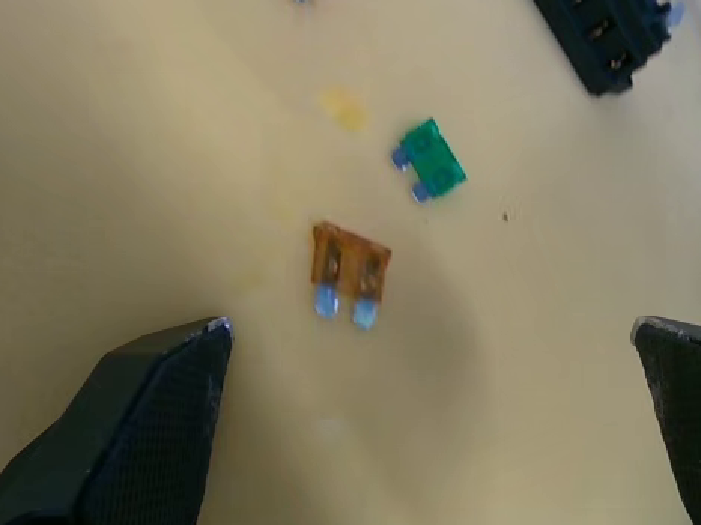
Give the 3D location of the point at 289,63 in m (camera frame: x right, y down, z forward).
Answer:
(-0.013, -0.042, 0.127)

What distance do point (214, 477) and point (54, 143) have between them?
57 millimetres

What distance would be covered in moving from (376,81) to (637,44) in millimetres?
139

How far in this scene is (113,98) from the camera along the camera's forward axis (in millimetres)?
99

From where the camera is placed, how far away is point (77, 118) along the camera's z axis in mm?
95

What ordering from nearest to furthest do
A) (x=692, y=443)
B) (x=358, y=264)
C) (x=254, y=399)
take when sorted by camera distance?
1. (x=692, y=443)
2. (x=254, y=399)
3. (x=358, y=264)

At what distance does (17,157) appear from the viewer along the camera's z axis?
0.290 feet

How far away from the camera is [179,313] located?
97 mm

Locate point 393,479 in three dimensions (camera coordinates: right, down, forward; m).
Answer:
(0.008, 0.042, 0.112)

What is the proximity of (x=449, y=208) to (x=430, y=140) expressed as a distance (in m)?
0.02

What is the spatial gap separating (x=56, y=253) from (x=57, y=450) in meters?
0.04

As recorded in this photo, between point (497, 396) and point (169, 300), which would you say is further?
point (497, 396)

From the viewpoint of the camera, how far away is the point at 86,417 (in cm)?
6.6

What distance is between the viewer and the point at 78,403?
0.223 ft

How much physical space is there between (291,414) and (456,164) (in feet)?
0.24

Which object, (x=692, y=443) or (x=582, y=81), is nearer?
(x=692, y=443)

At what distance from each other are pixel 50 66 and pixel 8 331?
0.04 meters

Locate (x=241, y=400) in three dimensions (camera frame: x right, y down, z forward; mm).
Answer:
(-18, 23, 99)

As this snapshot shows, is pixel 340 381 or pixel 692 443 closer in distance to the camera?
pixel 692 443

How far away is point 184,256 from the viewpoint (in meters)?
0.10

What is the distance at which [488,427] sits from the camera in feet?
0.43

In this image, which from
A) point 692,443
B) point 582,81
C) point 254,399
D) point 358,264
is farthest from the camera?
point 582,81

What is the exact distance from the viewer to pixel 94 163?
95mm
